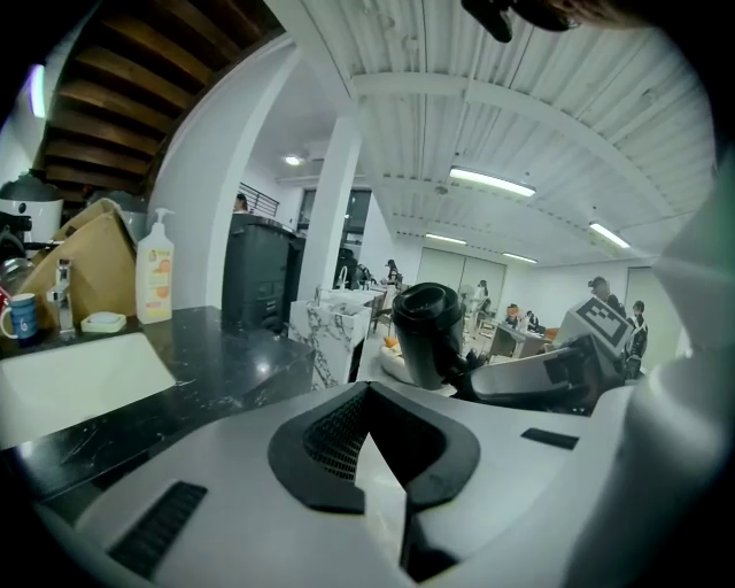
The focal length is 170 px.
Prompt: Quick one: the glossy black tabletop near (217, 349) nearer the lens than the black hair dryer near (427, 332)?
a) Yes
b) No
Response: b) No

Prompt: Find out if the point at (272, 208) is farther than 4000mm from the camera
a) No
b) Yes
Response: b) Yes

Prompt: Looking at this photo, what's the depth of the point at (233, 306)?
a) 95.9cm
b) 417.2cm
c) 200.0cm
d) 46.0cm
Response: a) 95.9cm

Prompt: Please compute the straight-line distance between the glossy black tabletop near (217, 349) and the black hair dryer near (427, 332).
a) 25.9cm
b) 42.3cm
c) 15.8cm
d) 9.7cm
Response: b) 42.3cm

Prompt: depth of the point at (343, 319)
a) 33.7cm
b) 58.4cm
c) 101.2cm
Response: c) 101.2cm

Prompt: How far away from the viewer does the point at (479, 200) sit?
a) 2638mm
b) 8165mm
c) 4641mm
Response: a) 2638mm

